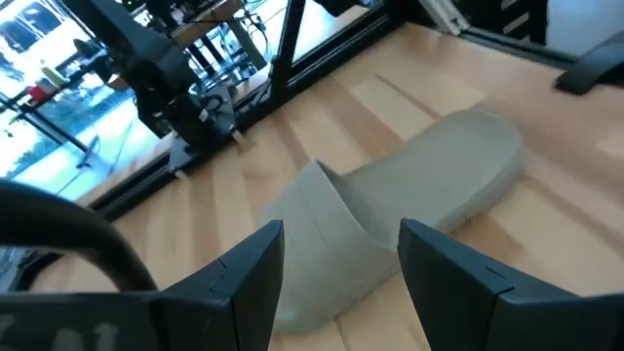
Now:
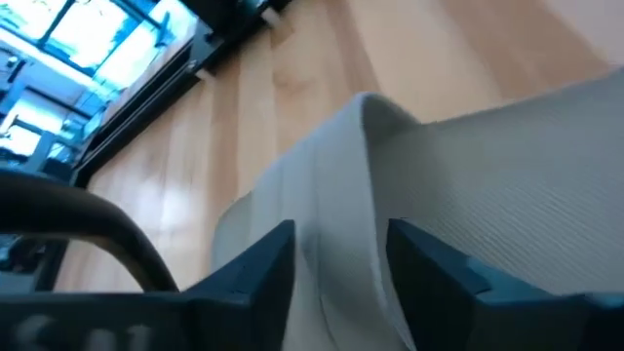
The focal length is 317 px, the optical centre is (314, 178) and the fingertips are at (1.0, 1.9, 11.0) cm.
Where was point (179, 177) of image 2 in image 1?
[161, 247]
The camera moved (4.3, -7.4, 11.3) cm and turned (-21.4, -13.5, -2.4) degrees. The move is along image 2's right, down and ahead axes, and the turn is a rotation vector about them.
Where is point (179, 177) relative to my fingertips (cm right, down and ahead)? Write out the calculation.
In image 1: (161, 247)
Lens distortion: small
Corrected for the turn = (161, 247) rotated by (21.4, 13.5, 2.4) degrees = (246, 121)
Shift in x = 246 - 179 = 67 px
Pixels from centre = 246 - 314 = -68 px
Depth = (focal length × move right - pixels from centre × move ahead) / shift = (317 × 4.3 - (-68) × 11.3) / 67 = (1363.1 - (-768.4)) / 67 = 2131.5 / 67 = 31.8 cm
Right of the camera = (x - centre x) × depth / focal length = (179 - 314) × 31.8 / 317 = -13.5 cm
Down from the camera = (y - centre y) × depth / focal length = (177 - 178) × 31.8 / 317 = -0.1 cm
From the fingertips = (right, down, depth) - fingertips = (-13.5, -0.1, 31.8) - (1.0, 1.9, 11.0) = (-14.5, -2.0, 20.8) cm
Between the fingers? no
